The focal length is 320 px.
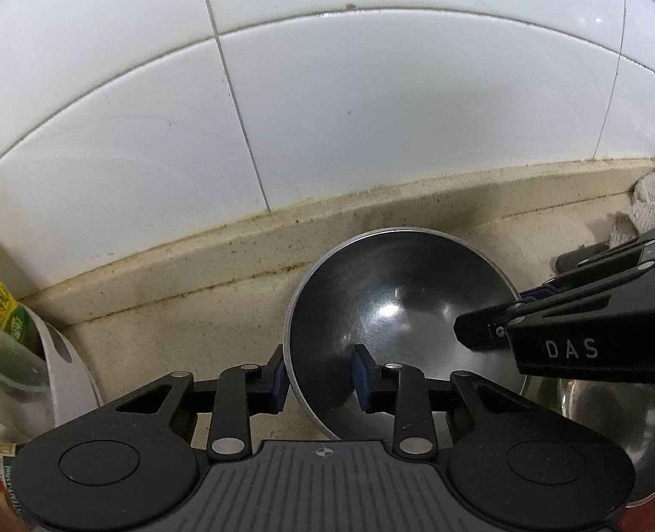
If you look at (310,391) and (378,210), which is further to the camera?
(378,210)

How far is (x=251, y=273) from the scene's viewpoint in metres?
0.232

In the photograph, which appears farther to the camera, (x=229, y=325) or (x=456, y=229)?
(x=456, y=229)

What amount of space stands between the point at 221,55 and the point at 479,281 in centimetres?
17.5

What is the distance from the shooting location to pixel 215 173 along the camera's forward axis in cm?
18.3

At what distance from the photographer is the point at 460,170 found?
219 millimetres

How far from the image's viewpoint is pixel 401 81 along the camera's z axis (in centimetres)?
16.1

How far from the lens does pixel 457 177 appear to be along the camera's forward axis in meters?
0.220

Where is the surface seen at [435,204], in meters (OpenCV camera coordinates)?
(0.079, -0.045, 0.221)

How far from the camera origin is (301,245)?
0.734 ft

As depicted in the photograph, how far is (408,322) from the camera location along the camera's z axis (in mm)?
166

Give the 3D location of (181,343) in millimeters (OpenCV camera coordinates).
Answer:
(-103, 54, 205)

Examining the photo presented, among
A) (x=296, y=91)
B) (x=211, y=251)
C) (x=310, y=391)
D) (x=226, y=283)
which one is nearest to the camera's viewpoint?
(x=310, y=391)

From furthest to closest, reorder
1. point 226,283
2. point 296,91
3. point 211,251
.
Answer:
point 226,283 > point 211,251 > point 296,91

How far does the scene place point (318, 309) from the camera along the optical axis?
150 mm

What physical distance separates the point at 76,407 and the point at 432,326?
0.712 feet

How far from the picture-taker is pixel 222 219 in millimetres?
210

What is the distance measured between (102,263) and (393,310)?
21.7 centimetres

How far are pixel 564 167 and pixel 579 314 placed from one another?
23.9 cm

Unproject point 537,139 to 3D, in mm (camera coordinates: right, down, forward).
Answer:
(172, -106, 206)

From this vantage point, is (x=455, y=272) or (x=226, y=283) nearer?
(x=455, y=272)

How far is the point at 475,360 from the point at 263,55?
191 millimetres

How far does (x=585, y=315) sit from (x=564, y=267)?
0.579 ft
